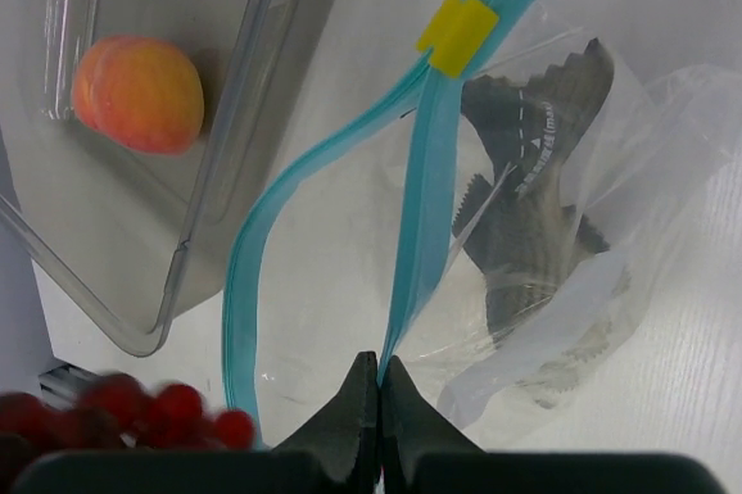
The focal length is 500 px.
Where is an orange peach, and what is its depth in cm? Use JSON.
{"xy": [136, 91], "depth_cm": 31.0}
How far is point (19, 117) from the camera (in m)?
0.490
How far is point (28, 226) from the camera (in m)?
0.391
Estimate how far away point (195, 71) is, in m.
0.341
